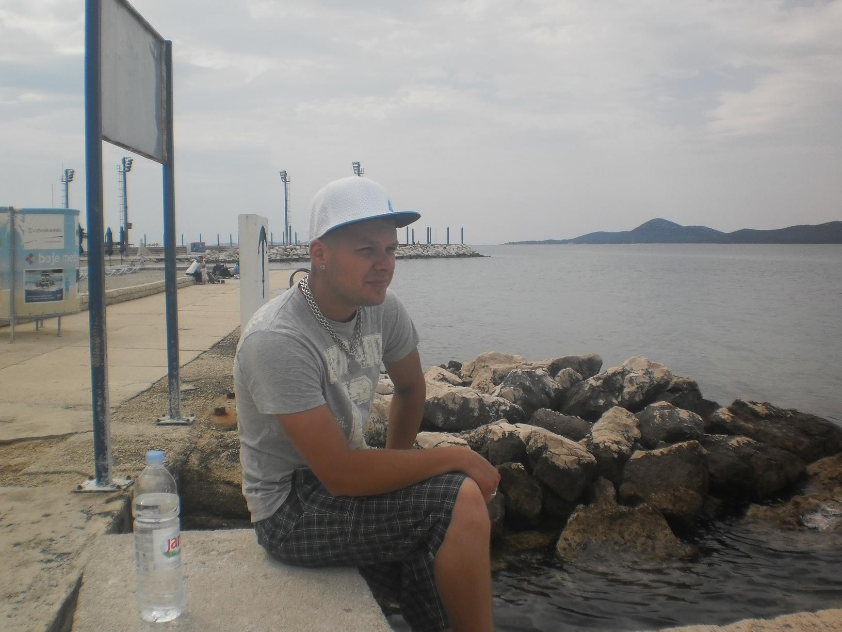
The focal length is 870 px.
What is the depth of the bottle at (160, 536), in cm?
150.8
